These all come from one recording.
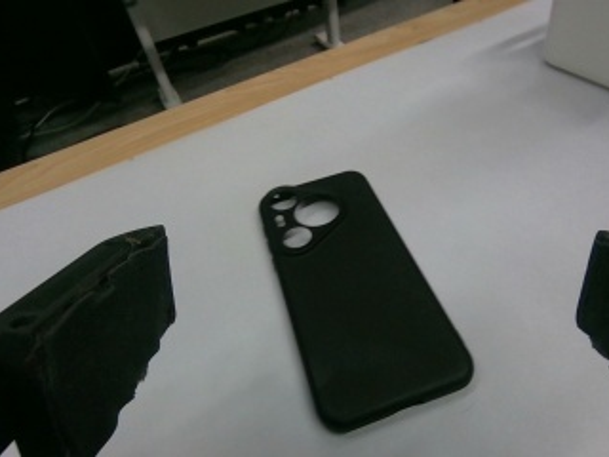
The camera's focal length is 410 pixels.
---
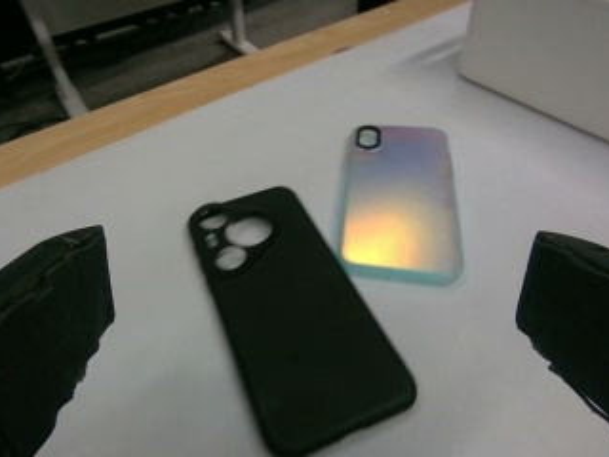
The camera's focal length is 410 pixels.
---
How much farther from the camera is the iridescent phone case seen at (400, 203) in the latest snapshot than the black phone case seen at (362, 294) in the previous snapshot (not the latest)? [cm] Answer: 6.1
